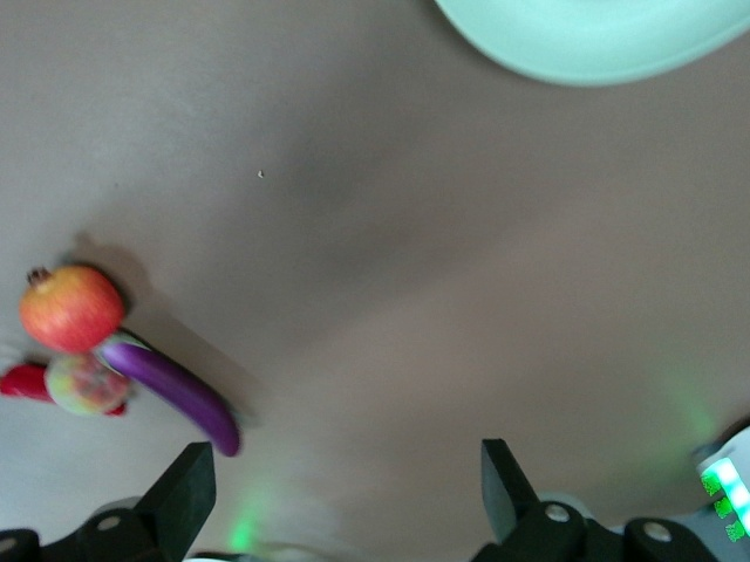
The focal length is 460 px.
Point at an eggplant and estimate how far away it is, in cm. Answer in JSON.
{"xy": [176, 393], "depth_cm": 48.6}
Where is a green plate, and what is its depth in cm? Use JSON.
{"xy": [598, 35], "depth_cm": 25.1}
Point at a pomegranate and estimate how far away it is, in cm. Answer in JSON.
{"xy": [70, 308], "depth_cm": 37.6}
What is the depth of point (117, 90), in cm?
30.9
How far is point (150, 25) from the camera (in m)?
0.279
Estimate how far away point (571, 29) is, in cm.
25.1
